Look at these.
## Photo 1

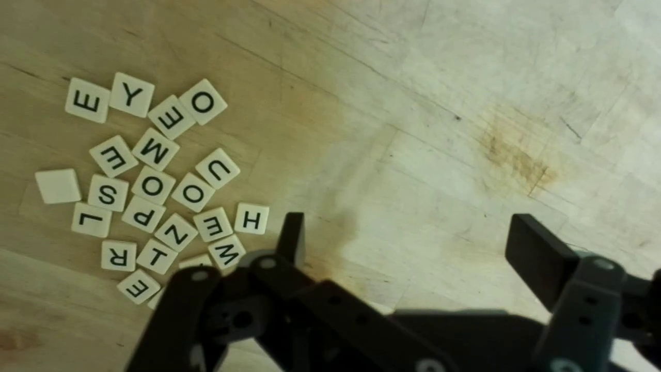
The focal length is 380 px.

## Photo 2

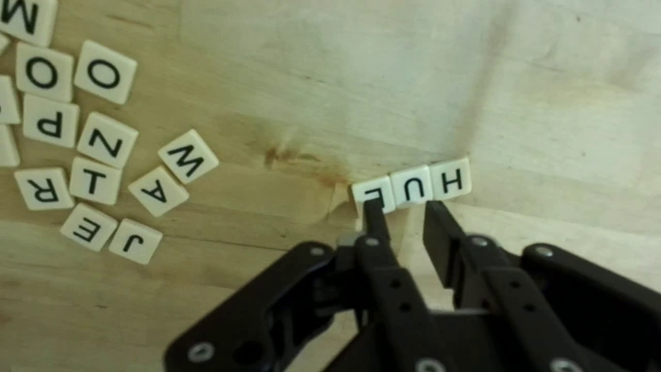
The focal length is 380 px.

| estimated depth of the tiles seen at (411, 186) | 7.1 inches |
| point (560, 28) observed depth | 6.2 inches |
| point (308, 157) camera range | 6.8 inches |
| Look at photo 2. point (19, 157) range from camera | 6.3 inches |
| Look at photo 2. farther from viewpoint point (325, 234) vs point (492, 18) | Point (325, 234) |
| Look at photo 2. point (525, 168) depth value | 7.3 inches |
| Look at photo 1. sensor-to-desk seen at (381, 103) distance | 8.8 inches |
